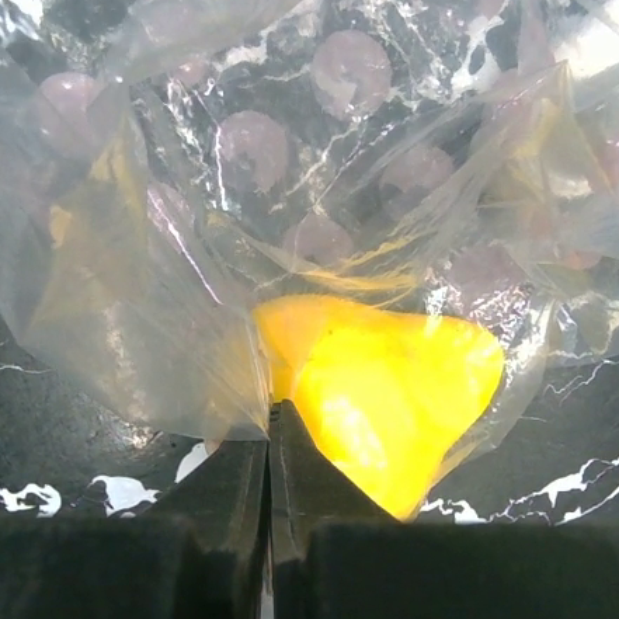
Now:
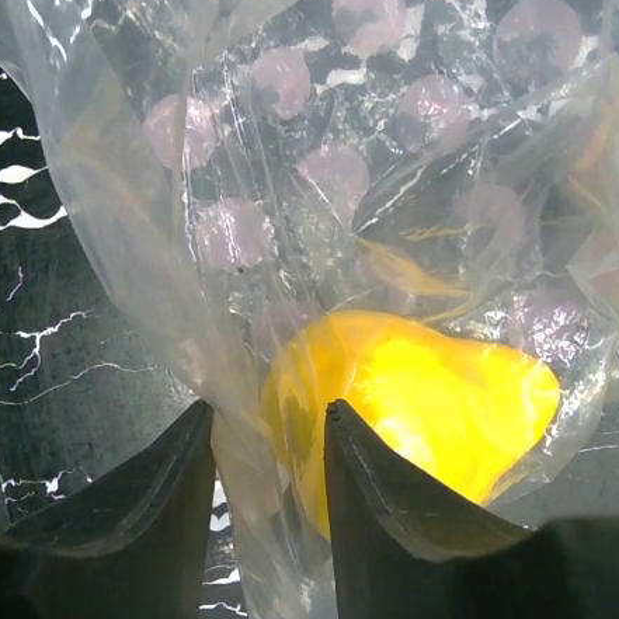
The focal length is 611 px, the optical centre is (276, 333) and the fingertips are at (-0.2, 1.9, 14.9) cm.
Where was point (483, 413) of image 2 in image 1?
[428, 394]
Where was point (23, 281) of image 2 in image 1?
out of view
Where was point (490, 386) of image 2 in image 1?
[434, 367]
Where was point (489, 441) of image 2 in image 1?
[435, 421]
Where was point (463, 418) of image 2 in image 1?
[409, 402]
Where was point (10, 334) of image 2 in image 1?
out of view
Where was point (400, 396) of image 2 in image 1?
[344, 389]
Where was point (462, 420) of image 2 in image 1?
[407, 404]
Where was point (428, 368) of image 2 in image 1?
[372, 357]
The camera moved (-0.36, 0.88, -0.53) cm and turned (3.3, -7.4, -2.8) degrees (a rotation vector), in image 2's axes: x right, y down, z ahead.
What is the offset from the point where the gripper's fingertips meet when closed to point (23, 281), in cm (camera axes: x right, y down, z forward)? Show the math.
In image 1: out of view, so can't triangulate
Depth ≈ 23.0 cm
Right of the camera = (x − centre x) × depth ÷ focal length = (23 − 276) × 23.0 ÷ 611 = -9.5 cm
Down from the camera = (y − centre y) × depth ÷ focal length = (281 − 333) × 23.0 ÷ 611 = -2.0 cm
From the fingertips = (right, down, depth) − fingertips = (-9.5, -2.0, 23.0) − (-0.2, 1.9, 14.9) = (-9.3, -3.9, 8.1) cm
Between the fingers? no
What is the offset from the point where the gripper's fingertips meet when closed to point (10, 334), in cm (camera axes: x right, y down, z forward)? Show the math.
In image 1: out of view, so can't triangulate
Depth ≈ 23.2 cm
Right of the camera = (x − centre x) × depth ÷ focal length = (10 − 276) × 23.2 ÷ 611 = -10.1 cm
Down from the camera = (y − centre y) × depth ÷ focal length = (334 − 333) × 23.2 ÷ 611 = 0.0 cm
From the fingertips = (right, down, depth) − fingertips = (-10.1, 0.0, 23.2) − (-0.2, 1.9, 14.9) = (-9.9, -1.9, 8.3) cm
Between the fingers? no
